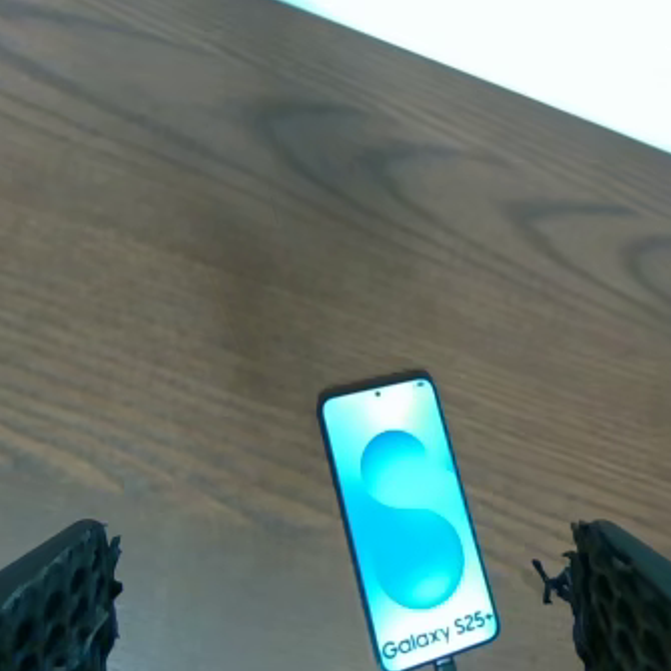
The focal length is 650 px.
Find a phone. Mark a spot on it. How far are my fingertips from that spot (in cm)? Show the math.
Where the fingertips would meet: pixel (330, 558), depth ≈ 9.5 cm
Phone: pixel (405, 515), depth ≈ 37.5 cm
Forward = object depth - fingertip depth = 37.5 - 9.5 = 28.0 cm
Right of the fingertips ≈ 4.0 cm
Down from the fingertips ≈ 7.4 cm
Total distance = sqrt(forward^2 + right^2 + down^2) = sqrt(28.0^2 + 4.0^2 + 7.4^2) = 29.2 cm
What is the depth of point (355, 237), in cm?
42.5
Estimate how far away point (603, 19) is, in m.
0.421
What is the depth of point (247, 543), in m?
0.358
